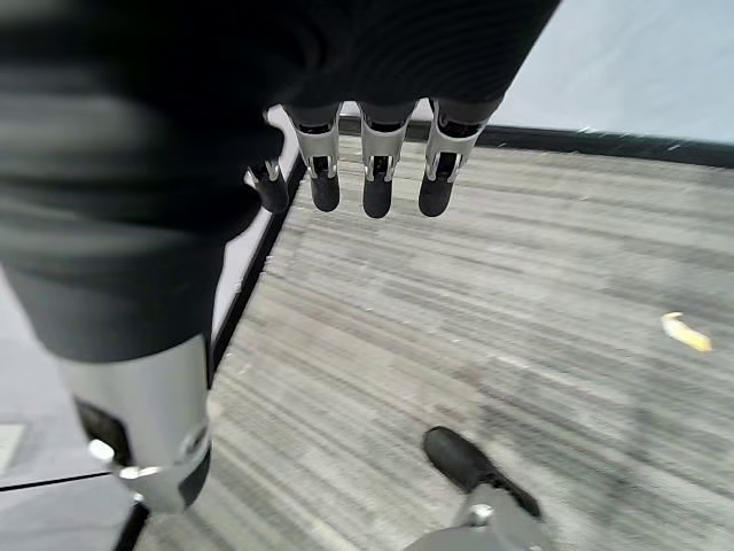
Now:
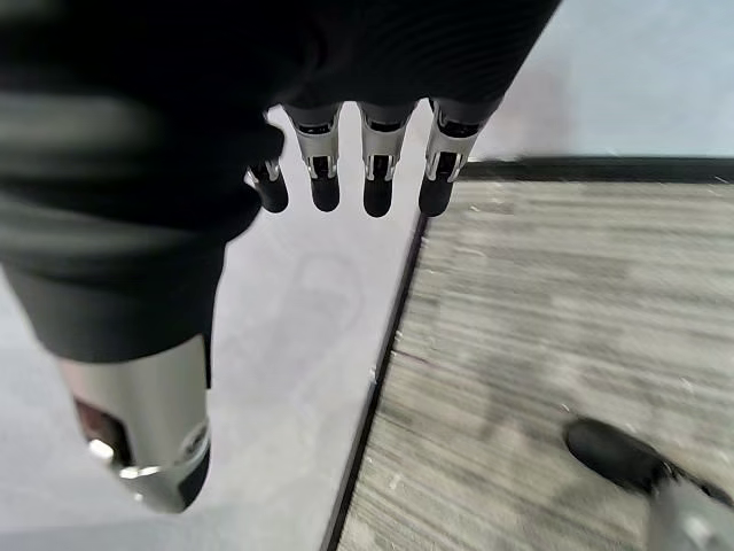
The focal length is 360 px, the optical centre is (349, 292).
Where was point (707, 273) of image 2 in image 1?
[483, 217]
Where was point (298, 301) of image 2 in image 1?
hidden
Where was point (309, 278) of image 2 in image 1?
hidden
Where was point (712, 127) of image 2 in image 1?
hidden
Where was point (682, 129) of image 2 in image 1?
hidden
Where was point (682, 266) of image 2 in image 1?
[470, 211]
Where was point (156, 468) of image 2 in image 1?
on the gripper
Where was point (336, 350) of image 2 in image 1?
hidden
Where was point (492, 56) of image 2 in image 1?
on the gripper
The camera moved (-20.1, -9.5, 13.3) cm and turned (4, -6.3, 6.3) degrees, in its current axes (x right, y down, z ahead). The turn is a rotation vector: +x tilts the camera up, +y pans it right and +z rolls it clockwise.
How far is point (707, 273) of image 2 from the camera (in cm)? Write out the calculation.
Same point in image 1: (483, 217)
Lens distortion: small
Without the rotation = (483, 217) rotated by (-4, 6.3, -6.3) degrees = (520, 223)
Disparity in x = 520 - 707 = -187 px
Pixels from centre = 520 - 349 = 171 px
Depth = (focal length * move right - pixels from centre * move ahead) / disparity = (360 * (-20.1) - 171 * 13.3) / (-187) = (-7236 - 2274.3) / (-187) = -9510.3 / (-187) = 50.9 cm
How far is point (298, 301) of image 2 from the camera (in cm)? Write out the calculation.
Same point in image 1: hidden, so can't triangulate
Depth ≈ 49.8 cm
